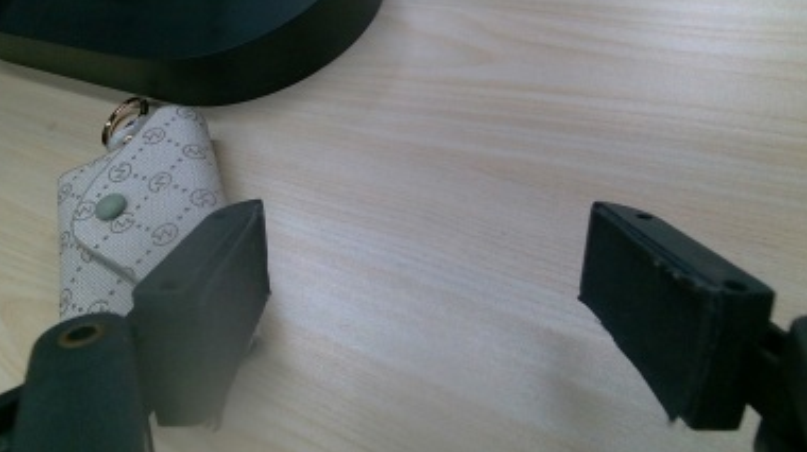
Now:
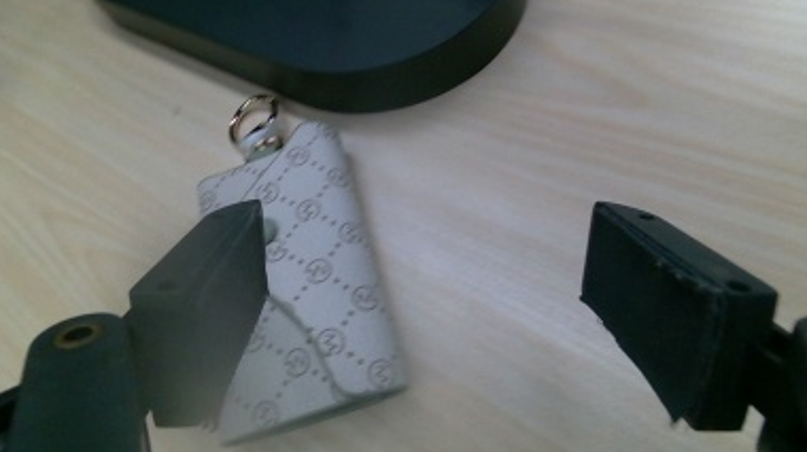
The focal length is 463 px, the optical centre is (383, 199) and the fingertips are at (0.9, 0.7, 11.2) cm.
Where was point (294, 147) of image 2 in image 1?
[150, 128]
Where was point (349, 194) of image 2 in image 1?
[206, 165]
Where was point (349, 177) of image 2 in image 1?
[210, 153]
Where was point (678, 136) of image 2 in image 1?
[522, 82]
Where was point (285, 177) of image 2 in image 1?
[139, 155]
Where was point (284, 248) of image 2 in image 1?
[132, 219]
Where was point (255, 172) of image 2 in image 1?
[111, 157]
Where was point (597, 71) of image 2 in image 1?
[449, 39]
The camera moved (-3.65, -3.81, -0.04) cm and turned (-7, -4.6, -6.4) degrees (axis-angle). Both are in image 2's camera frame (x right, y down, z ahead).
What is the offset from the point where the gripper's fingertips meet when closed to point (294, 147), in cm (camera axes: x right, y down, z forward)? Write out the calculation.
In image 1: (150, 128)
Lens distortion: small
Without the rotation = (150, 128) rotated by (7, 4.6, 6.4) degrees = (201, 49)
Shift in y = 49 - 147 = -98 px
Pixels from centre = 49 - 199 = -150 px
Depth = (focal length · move down - pixels from centre · move ahead) / shift = (463 · (-3.81) - (-150) · (-0.04)) / (-98) = (-1764.03 - 6) / (-98) = -1770.03 / (-98) = 18.1 cm
Right of the camera = (x - centre x) · depth / focal length = (294 - 383) · 18.1 / 463 = -3.5 cm
Down from the camera = (y - centre y) · depth / focal length = (147 - 199) · 18.1 / 463 = -2.0 cm
From the fingertips = (right, down, depth) - fingertips = (-3.5, -2.0, 18.1) - (0.9, 0.7, 11.2) = (-4.4, -2.7, 6.9) cm
Between the fingers? no
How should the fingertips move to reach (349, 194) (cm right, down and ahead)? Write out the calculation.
In image 1: (206, 165)
Lens distortion: small
Without the rotation = (206, 165) rotated by (7, 4.6, 6.4) degrees = (252, 92)
Shift in y = 92 - 194 = -102 px
Pixels from centre = 92 - 199 = -107 px
Depth = (focal length · move down - pixels from centre · move ahead) / shift = (463 · (-3.81) - (-107) · (-0.04)) / (-102) = (-1764.03 - 4.28) / (-102) = -1768.31 / (-102) = 17.3 cm
Right of the camera = (x - centre x) · depth / focal length = (349 - 383) · 17.3 / 463 = -1.3 cm
Down from the camera = (y - centre y) · depth / focal length = (194 - 199) · 17.3 / 463 = -0.2 cm
From the fingertips = (right, down, depth) - fingertips = (-1.3, -0.2, 17.3) - (0.9, 0.7, 11.2) = (-2.2, -0.9, 6.1) cm
Between the fingers? no
